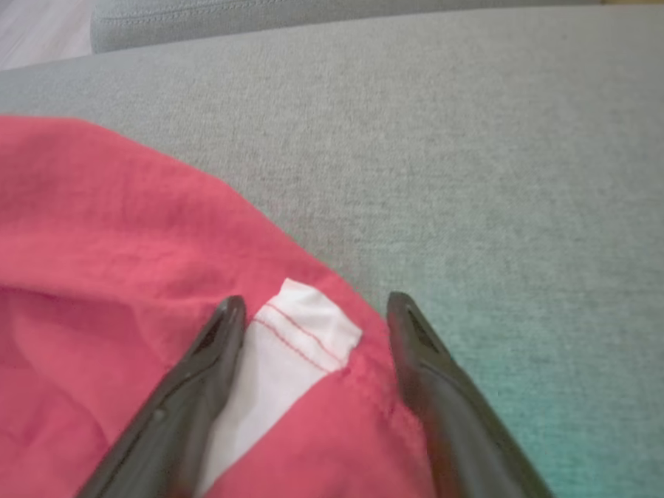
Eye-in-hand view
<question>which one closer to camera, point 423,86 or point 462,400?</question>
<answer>point 462,400</answer>
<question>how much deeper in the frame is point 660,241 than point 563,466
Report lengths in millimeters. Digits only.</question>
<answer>34</answer>
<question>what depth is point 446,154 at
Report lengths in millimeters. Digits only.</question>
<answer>165</answer>
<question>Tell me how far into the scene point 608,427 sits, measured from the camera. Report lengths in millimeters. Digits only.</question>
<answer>106</answer>
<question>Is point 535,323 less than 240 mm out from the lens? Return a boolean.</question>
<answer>true</answer>
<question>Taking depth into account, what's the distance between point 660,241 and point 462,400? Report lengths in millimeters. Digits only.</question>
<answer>114</answer>
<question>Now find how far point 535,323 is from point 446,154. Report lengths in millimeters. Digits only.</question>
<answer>80</answer>
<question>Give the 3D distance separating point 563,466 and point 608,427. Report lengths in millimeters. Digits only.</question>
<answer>18</answer>
